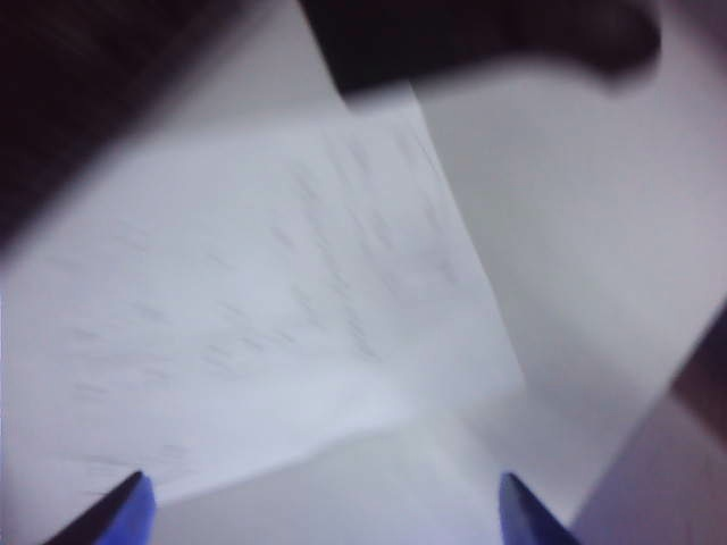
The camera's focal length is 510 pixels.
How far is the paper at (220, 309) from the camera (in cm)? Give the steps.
Physical size ~ 21.3 cm
Edges: (170, 140), (268, 469)
Size in pixels = sqrt((268 - 170)**2 + (469 - 140)**2) = 343 px
Distance = focal length * physical size / size in pixels = 510 * 21.3 / 343 = 31.7 cm
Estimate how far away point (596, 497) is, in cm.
30.7
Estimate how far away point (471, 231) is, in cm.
34.8
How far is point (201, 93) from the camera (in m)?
0.347
